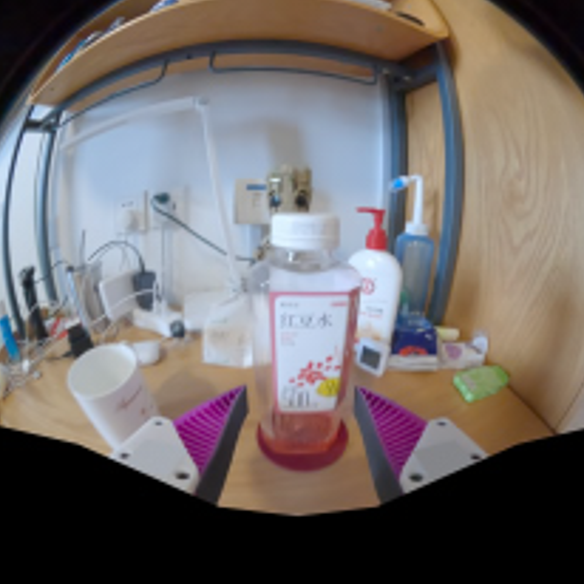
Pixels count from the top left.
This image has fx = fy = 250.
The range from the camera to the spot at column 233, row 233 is 0.457m.
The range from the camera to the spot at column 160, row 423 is 0.090m.
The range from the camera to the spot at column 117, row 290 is 0.348m.
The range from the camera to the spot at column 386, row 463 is 0.073m.
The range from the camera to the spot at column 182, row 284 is 0.482m.
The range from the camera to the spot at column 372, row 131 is 0.436m.
